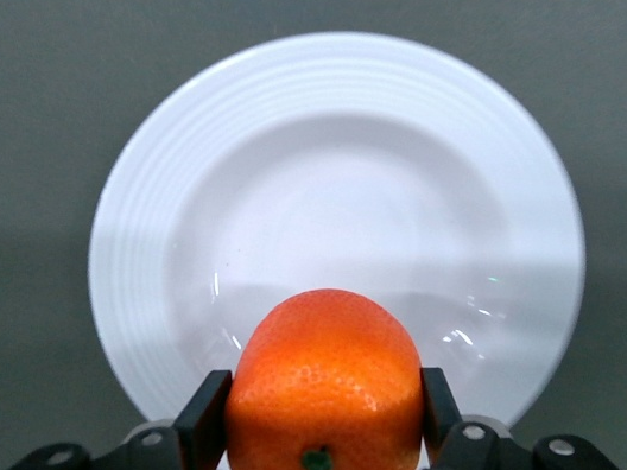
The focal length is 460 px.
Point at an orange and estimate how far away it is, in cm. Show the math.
Position in the image: (324, 402)
Edges: (227, 402), (422, 402)
Apparent span = 422 - 227 = 195 px
Real span ≈ 5.8 cm
Depth = focal length × real span / apparent span = 460 × 5.8 / 195 = 13.7 cm
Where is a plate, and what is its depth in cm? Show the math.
Position in the image: (356, 162)
Edges: (94, 222), (581, 230)
Apparent span = √((581 - 94)² + (230 - 222)²) = 487 px
Real span ≈ 21.8 cm
Depth = focal length × real span / apparent span = 460 × 21.8 / 487 = 20.6 cm
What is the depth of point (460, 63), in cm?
20.0
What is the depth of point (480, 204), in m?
0.214
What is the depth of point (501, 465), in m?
0.105
